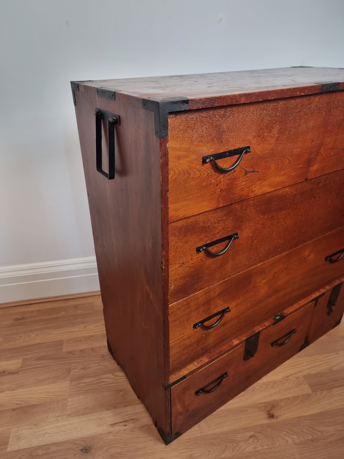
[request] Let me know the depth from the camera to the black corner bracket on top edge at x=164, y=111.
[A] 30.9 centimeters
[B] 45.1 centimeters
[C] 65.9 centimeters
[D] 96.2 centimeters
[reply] D
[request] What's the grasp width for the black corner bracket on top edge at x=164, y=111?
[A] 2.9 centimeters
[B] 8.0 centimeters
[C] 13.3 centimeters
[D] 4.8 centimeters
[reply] B
